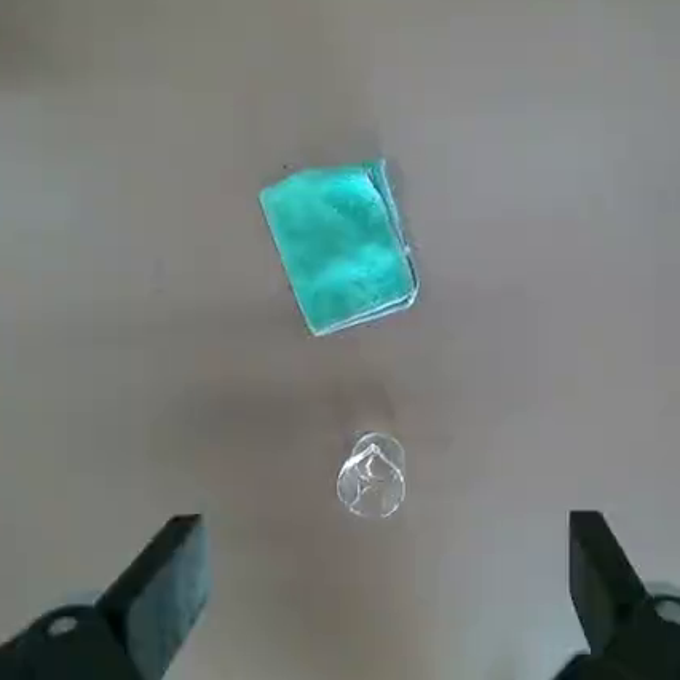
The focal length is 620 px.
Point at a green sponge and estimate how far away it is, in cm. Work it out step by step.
Location: (337, 246)
Endpoints: (317, 168), (364, 321)
Size in pixels = √((364 − 317)² + (321 − 168)²) = 160 px
True size ≈ 14.8 cm
Depth = focal length × true size ÷ size in pixels = 620 × 14.8 ÷ 160 = 57.4 cm
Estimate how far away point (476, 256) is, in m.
0.588
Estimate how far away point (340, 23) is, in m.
0.564
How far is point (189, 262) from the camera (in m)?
0.593
